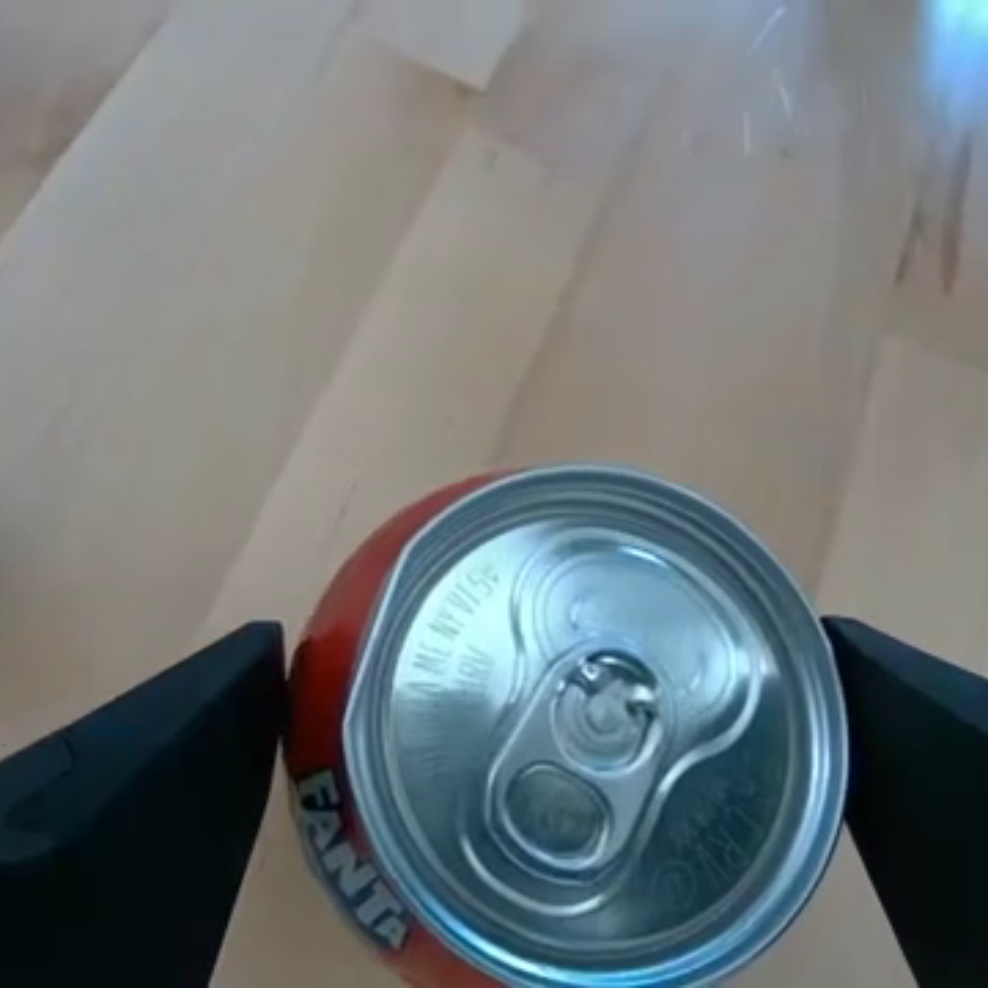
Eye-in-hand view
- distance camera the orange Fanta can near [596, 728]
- 95 mm
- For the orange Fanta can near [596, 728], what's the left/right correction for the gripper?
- 5 mm to the right
